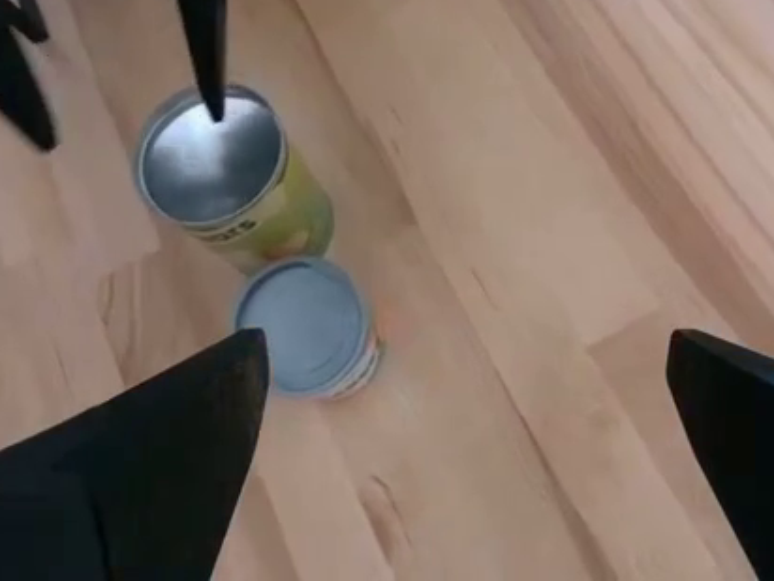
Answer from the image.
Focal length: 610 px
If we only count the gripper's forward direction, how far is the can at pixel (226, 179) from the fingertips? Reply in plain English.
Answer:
The along-axis distance from the fingertips to the can at pixel (226, 179) works out to 6.2 in.
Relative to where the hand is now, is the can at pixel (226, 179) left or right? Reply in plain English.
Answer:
Aligning the TCP with the can at pixel (226, 179) requires a shift to the left.
